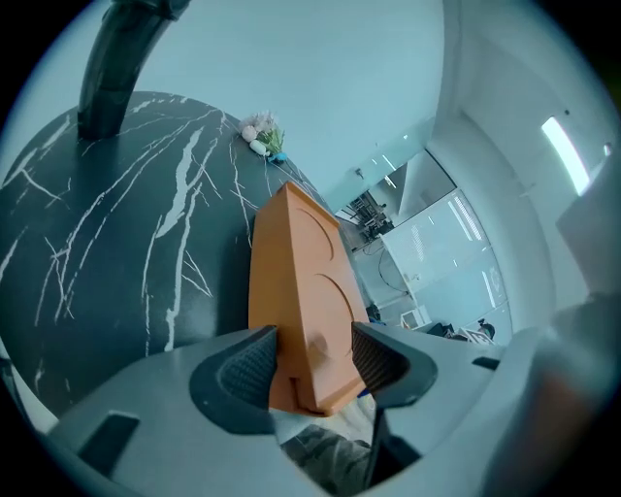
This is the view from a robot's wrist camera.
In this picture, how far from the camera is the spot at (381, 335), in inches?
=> I'd say 3 in.
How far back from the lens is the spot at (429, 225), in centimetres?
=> Looks like 194 cm.
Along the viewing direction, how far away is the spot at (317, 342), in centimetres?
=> Estimated at 10 cm.
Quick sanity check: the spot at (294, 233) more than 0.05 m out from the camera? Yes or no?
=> Yes.
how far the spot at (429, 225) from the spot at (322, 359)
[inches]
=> It's about 104 in.
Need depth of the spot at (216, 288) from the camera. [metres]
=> It's roughly 0.13 m from the lens.
